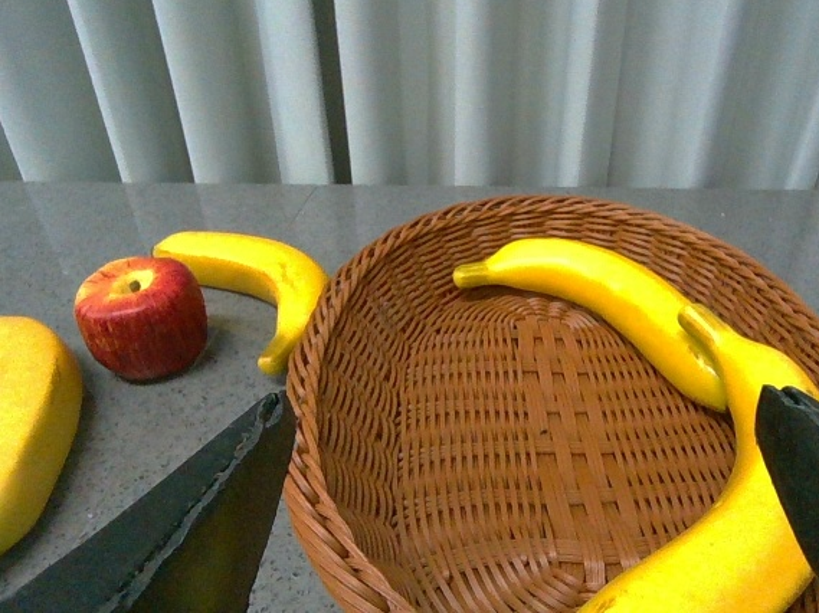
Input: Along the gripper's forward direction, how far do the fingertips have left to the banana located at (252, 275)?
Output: Approximately 26.9 cm.
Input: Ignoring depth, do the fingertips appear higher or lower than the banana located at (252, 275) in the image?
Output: Lower.
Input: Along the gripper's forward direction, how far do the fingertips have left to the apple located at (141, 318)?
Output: Approximately 18.7 cm.
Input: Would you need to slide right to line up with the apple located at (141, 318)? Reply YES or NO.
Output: NO
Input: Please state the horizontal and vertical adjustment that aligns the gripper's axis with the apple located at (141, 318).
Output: Left 18.7 cm; down 11.1 cm.
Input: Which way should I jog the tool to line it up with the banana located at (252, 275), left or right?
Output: Left.
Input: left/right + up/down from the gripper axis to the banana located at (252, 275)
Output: Left 15.4 cm; down 13.1 cm.
